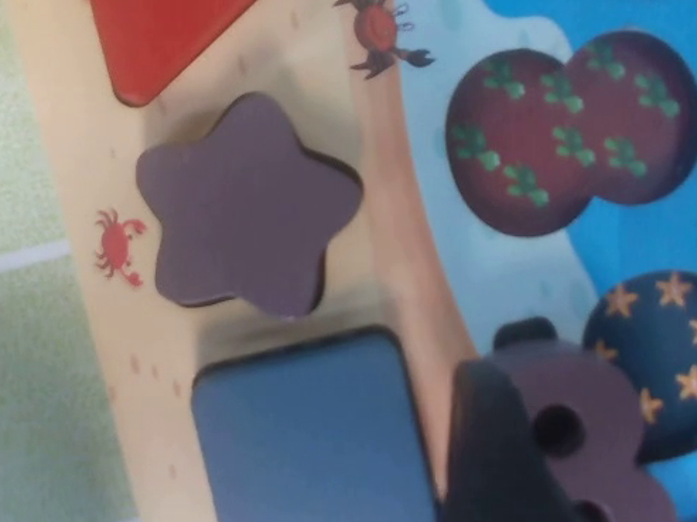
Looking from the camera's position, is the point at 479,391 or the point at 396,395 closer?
the point at 479,391

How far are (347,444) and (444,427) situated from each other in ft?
0.06

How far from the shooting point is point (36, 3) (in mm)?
133

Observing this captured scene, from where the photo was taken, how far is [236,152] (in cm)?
12.8

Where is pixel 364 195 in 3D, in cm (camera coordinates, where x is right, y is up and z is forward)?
(0.2, 1.0, 13.6)

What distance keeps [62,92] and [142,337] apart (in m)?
0.04

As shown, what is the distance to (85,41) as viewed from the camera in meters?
0.13

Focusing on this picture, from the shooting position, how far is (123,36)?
0.13 m

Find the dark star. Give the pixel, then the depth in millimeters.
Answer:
(245, 207), 129 millimeters

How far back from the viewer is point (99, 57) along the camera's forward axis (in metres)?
0.13

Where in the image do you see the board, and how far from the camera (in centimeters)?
(55,120), 13.4 centimeters

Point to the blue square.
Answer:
(307,454)

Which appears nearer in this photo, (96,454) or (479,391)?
(479,391)

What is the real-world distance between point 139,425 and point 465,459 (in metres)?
0.07

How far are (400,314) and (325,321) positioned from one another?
1.2 centimetres

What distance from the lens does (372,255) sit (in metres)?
0.14

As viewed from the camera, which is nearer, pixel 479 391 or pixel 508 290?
pixel 479 391

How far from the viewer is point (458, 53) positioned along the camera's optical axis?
0.447ft

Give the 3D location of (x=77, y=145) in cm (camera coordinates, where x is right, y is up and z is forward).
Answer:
(-4.3, 1.8, 13.4)

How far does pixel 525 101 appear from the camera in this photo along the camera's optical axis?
0.14 meters
